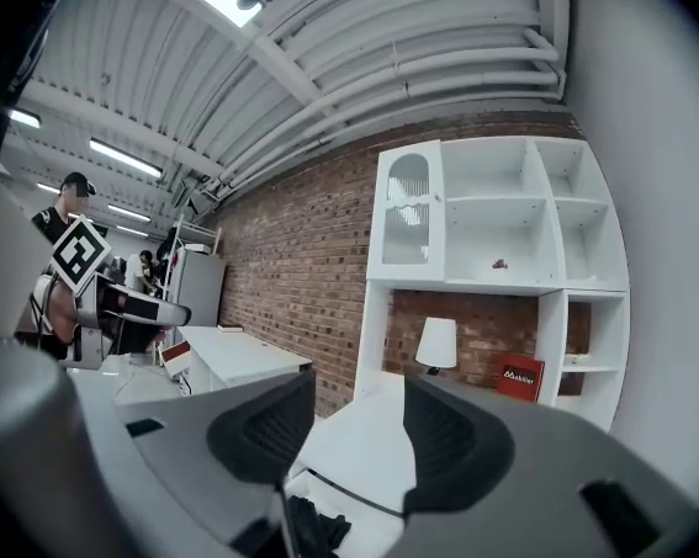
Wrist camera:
Check if the spot at (342, 370) is closer to camera than the spot at (413, 320).
Nope.
How far from the camera would you say the spot at (506, 387) is (millimeters)?
I'd say 527 mm.
the depth at the spot at (311, 276) (millimeters)?
The spot at (311, 276) sits about 1359 mm away.
Give me the difference in range between the spot at (326, 389) and the spot at (397, 442), the first being farther. Answer in millimeters.
Roughly 692 mm.
Give the depth of the spot at (313, 122) relative to the camera. Answer in millimeters.
Looks like 1381 mm.
